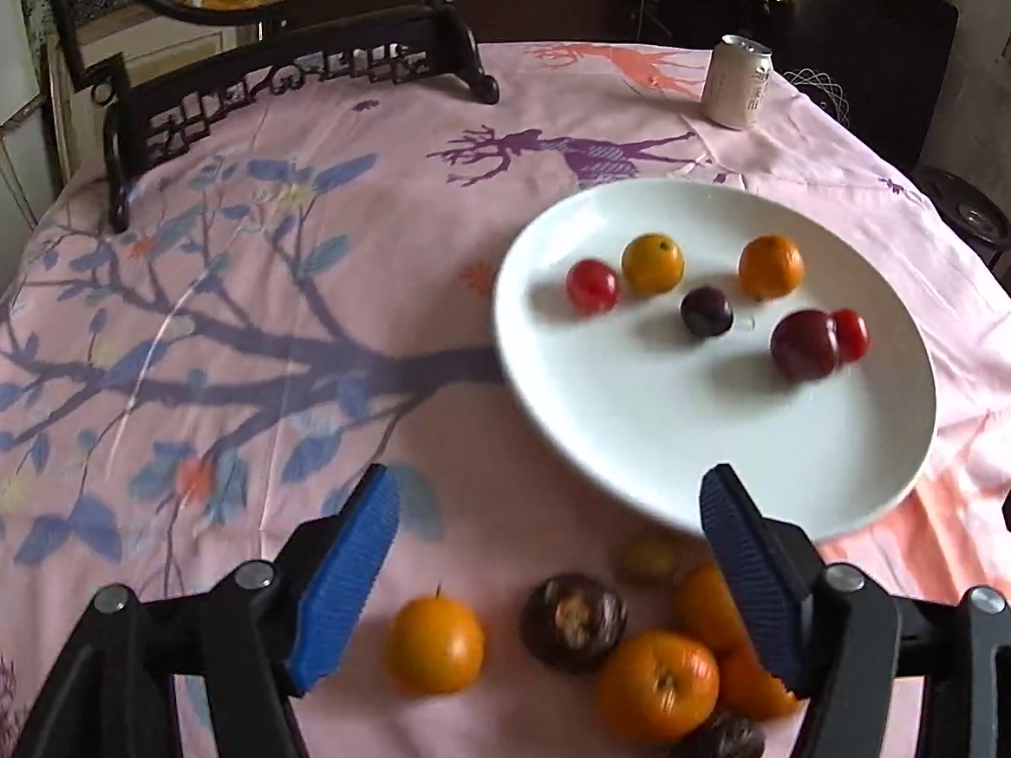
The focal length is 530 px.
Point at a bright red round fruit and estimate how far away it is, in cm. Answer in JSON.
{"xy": [592, 284], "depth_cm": 27.8}
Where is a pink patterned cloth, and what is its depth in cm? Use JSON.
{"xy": [179, 389], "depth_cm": 24.4}
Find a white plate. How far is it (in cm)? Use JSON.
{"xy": [645, 405], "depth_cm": 25.6}
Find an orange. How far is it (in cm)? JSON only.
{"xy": [660, 683], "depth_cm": 14.8}
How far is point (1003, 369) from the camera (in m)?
0.287
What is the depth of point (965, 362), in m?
0.293
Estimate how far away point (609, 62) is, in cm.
59.4
